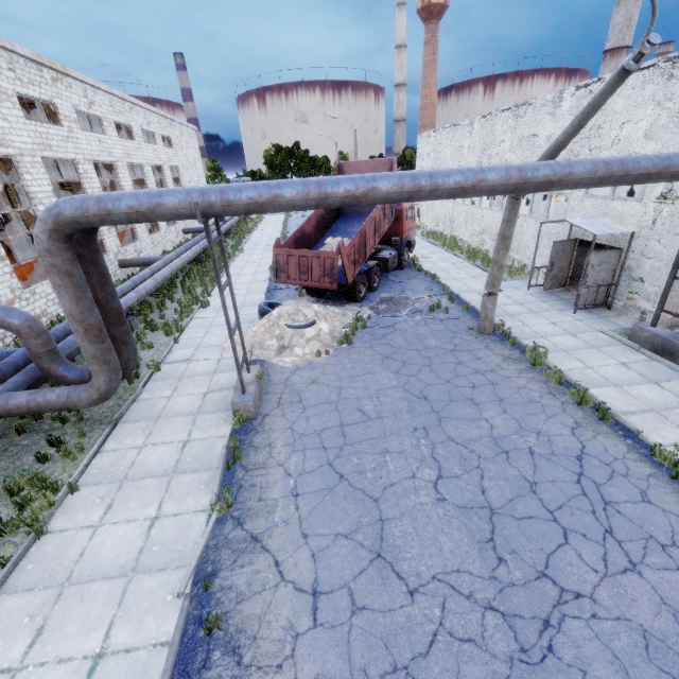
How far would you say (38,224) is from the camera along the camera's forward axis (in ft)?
20.7

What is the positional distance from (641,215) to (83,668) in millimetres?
17606

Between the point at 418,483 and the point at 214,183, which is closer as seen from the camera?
the point at 418,483

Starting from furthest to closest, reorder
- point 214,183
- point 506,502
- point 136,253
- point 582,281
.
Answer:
point 214,183 > point 136,253 > point 582,281 > point 506,502

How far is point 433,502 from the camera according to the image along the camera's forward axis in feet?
20.3

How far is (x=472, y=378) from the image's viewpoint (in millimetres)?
9633

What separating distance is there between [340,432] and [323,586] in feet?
10.8

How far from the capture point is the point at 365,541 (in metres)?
5.61

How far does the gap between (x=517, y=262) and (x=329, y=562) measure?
1839 centimetres

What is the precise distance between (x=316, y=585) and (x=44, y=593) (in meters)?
4.19

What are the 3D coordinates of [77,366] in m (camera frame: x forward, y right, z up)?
(8.93, -6.88, -0.71)

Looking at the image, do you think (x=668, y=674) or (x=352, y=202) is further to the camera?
(x=352, y=202)

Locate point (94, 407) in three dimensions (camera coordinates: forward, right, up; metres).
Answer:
(9.48, -6.83, -1.91)

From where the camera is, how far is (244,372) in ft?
31.2

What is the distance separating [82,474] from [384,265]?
559 inches

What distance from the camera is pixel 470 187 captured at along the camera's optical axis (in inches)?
270

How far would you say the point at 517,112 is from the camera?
17406mm

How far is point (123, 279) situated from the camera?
20531mm

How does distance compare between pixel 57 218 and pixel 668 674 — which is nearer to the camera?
pixel 668 674

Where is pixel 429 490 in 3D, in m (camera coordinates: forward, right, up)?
(6.41, 1.69, -2.85)

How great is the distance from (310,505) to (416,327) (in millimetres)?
8241

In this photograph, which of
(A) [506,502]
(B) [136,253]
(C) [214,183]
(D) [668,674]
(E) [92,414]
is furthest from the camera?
(C) [214,183]

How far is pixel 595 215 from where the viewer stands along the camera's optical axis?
44.0ft
